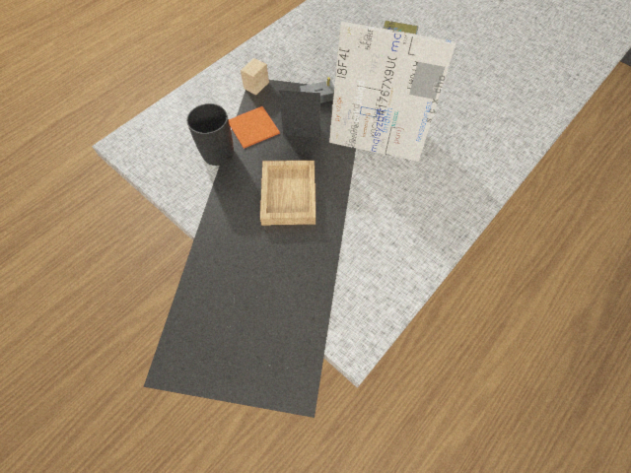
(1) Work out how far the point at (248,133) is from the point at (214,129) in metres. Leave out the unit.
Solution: 0.062
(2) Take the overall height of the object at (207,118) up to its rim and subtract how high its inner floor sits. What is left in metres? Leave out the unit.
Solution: 0.082
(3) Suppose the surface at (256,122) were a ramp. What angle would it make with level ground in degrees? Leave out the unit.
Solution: 0
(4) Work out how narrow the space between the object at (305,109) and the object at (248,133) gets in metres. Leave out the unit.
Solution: 0.007
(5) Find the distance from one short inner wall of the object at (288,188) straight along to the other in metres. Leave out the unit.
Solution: 0.092
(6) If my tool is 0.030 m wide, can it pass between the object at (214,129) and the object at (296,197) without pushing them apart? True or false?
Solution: true
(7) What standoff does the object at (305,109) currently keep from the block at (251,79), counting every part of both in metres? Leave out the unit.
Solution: 0.094
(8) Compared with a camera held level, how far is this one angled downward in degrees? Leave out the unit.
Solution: 62
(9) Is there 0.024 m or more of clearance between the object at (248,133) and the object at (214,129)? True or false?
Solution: false
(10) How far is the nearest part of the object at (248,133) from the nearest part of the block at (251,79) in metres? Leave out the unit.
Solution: 0.035
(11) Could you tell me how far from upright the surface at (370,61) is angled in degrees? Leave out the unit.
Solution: 10
